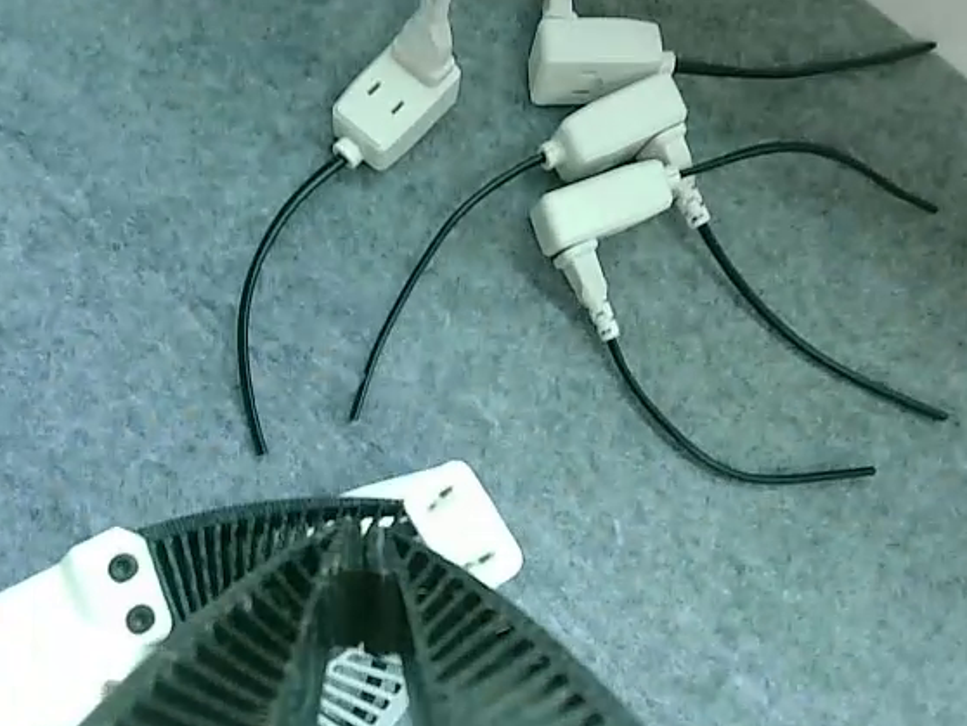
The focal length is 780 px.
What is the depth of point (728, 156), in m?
0.321
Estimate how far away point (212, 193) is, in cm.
31.0
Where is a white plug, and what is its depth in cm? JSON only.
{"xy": [603, 134], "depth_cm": 29.7}
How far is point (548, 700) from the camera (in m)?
0.089
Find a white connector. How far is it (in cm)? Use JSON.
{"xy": [402, 94], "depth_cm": 30.2}
